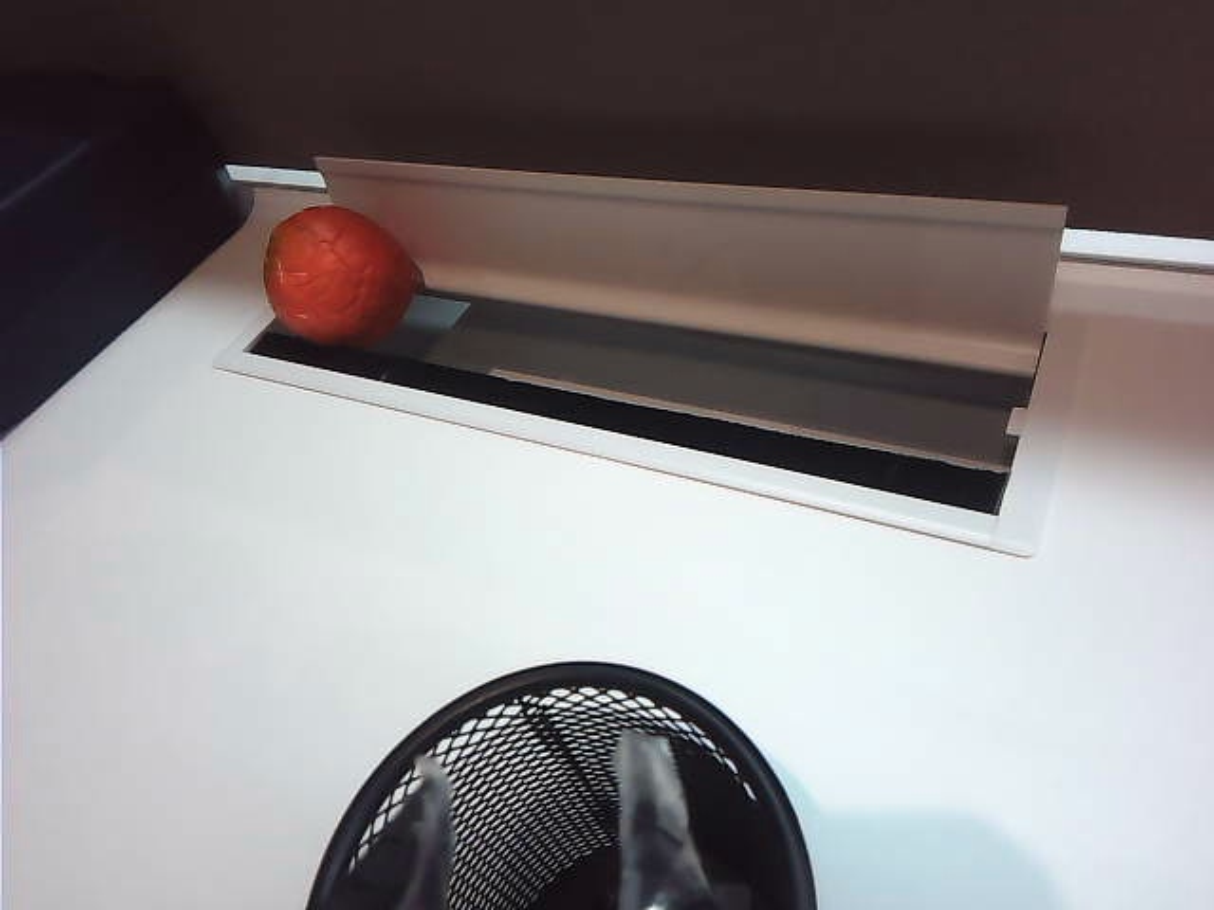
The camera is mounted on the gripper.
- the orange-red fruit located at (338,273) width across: 7.7 cm
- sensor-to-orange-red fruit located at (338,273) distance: 42.9 cm
